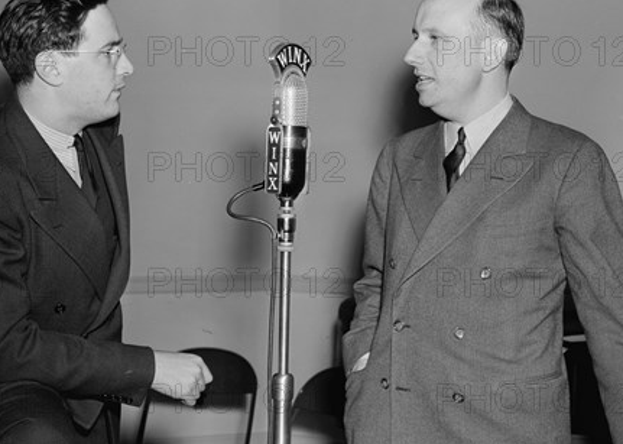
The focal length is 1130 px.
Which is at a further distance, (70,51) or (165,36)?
(165,36)

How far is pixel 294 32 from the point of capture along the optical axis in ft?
19.3

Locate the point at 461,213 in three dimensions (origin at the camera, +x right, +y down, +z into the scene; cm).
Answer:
(37, -2, 276)

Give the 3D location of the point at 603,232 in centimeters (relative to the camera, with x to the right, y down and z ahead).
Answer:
(67, 2, 263)

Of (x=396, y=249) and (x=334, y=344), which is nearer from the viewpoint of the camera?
(x=396, y=249)

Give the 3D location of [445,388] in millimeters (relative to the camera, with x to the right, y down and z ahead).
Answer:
(325, 402, 2736)

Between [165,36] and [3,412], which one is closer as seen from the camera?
[3,412]

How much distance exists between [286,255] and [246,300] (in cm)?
350

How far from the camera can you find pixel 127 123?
18.8 feet

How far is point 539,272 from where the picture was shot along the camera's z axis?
2.69 m

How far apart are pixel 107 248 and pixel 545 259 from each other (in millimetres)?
1201

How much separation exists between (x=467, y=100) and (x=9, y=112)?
1.23 meters

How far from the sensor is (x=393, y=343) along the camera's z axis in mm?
2783

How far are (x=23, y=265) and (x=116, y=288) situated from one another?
1.03 feet

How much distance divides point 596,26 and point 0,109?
3.25 meters

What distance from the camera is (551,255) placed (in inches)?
106

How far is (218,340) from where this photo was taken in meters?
5.95

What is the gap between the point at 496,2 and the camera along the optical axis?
9.35 feet

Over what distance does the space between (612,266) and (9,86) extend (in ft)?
11.9

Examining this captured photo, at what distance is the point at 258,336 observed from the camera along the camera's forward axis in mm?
6040

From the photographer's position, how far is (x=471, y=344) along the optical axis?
2.72m
